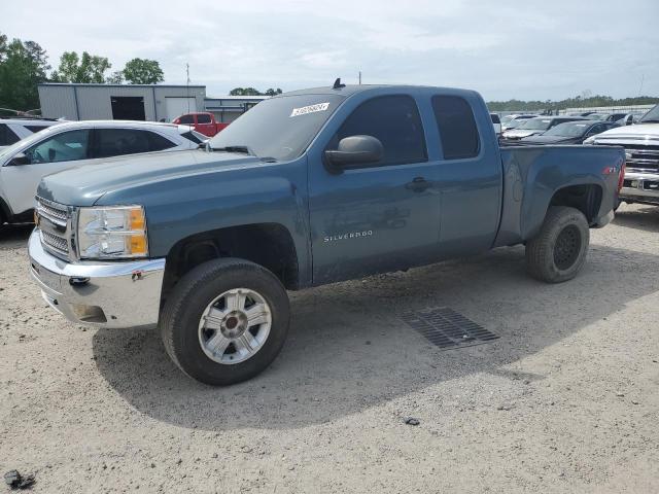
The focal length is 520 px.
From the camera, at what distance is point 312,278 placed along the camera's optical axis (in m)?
3.83

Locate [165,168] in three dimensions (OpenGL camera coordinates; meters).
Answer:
(-1.09, 0.52, -3.49)

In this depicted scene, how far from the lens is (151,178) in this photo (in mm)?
3295

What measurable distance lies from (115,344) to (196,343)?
1224 millimetres

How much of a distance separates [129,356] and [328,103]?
8.05 feet

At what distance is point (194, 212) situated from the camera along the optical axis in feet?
10.6

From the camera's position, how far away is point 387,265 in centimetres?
420

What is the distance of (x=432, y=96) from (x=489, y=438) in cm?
282

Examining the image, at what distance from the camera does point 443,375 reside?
11.9 feet

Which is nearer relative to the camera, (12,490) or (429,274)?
(12,490)

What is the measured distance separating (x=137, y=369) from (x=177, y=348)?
707 millimetres

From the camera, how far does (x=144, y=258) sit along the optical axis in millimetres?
3115

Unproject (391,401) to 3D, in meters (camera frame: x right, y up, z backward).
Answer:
(0.39, -0.97, -3.29)

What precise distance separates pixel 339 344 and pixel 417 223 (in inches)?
45.1

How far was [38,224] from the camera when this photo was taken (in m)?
3.86

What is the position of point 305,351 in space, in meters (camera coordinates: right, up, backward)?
(-0.19, -0.80, -4.02)

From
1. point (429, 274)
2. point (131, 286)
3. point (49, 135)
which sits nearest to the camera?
point (131, 286)

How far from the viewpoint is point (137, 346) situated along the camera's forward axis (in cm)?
409

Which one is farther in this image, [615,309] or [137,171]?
[615,309]

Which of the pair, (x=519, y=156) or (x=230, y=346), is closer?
(x=230, y=346)

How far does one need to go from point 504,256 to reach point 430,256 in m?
2.60

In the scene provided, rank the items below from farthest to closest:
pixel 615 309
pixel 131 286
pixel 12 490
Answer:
pixel 615 309 > pixel 131 286 > pixel 12 490

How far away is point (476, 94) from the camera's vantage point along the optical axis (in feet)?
15.9
